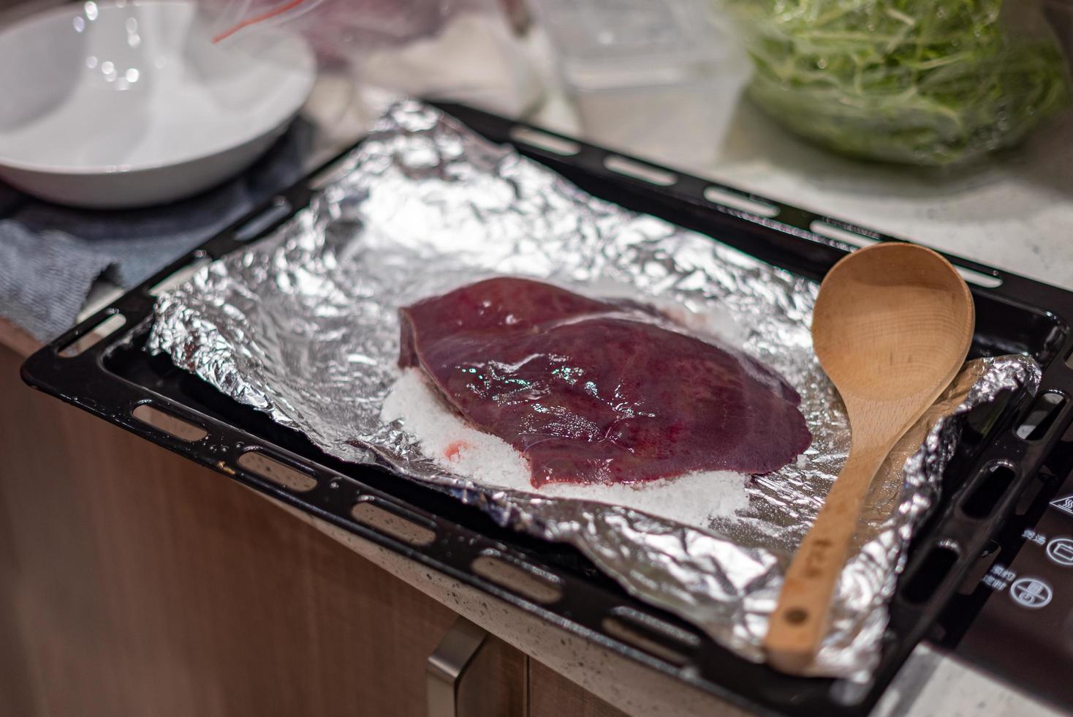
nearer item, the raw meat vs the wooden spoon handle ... wooden spoon handle
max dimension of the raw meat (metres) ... 0.193
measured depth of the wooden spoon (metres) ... 0.605
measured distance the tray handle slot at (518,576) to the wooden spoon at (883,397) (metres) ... 0.195
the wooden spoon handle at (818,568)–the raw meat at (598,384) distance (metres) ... 0.151
